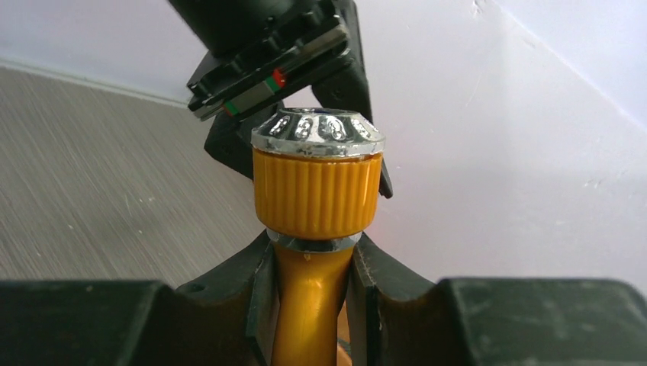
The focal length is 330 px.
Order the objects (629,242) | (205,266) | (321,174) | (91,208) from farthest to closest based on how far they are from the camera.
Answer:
(629,242) > (205,266) > (91,208) > (321,174)

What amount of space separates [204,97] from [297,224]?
0.294 feet

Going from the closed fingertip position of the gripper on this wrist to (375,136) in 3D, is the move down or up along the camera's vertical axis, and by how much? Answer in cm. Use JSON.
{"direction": "up", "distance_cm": 3.2}

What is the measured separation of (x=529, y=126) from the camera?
24.54 inches

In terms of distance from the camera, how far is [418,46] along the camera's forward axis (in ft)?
2.242

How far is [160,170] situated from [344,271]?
1.580 feet

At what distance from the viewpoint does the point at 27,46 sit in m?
0.510

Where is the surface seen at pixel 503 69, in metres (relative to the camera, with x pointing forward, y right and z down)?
(0.633, 0.357, -0.229)

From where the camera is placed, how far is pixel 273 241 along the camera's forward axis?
0.324 feet

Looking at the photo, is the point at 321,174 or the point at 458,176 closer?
the point at 321,174

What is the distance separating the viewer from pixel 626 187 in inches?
22.70

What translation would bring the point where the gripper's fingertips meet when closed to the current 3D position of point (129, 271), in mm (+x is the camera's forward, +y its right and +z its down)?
(198, -199, 71)

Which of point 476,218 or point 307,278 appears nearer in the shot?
point 307,278

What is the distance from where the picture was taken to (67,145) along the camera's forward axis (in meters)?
0.410

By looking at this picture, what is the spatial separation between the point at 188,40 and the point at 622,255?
0.939 metres

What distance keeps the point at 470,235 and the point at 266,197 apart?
0.665 meters

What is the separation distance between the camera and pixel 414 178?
2.291 feet

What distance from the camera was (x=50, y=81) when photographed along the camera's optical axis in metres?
0.472

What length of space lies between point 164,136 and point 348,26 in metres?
0.520

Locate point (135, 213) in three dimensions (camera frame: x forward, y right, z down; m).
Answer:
(0.410, -0.230, 0.033)

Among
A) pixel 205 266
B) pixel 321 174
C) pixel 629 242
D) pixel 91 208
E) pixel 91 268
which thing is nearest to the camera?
pixel 321 174

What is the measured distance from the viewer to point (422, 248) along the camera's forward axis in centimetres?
69.9

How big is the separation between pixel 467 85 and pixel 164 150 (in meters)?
0.584

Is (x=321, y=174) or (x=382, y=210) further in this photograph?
(x=382, y=210)

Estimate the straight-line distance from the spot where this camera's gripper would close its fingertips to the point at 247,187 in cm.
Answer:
54.0

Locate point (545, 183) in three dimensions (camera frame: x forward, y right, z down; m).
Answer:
(0.619, 0.428, -0.007)

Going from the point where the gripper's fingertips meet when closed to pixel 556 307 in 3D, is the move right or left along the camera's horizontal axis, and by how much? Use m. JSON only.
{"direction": "right", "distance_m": 0.026}
